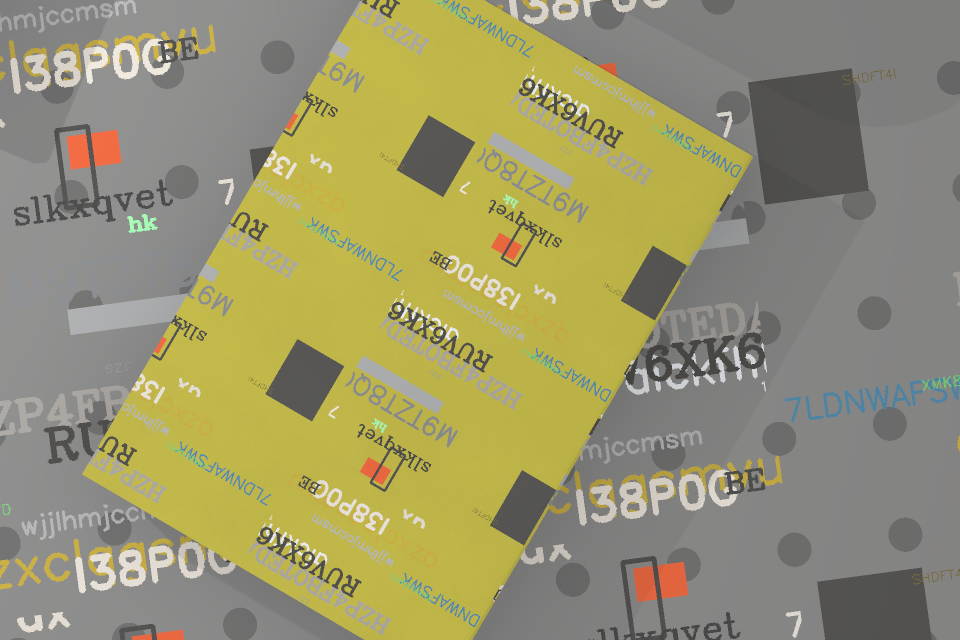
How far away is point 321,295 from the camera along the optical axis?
935 mm

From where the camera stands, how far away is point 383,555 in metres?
0.932

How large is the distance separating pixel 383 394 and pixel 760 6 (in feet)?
0.606

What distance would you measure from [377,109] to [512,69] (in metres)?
0.047

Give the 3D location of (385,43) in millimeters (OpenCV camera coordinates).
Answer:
(-31, -92, 938)

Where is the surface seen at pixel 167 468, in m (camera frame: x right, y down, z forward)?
(-0.104, 0.049, 0.933)

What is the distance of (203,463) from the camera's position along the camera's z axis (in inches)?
36.75

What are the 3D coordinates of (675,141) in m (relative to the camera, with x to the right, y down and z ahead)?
(0.065, -0.059, 0.937)

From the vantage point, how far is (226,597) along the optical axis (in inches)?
37.50

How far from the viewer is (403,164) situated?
0.937 metres

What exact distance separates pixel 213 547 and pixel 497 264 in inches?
5.23

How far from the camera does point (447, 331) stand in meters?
0.935

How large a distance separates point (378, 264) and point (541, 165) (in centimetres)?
6.3

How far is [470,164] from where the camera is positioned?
93.7 cm

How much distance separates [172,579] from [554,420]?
14.1 cm

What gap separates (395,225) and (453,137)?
3.5cm

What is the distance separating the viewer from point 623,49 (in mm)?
959

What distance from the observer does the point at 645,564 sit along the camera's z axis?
95.3 cm
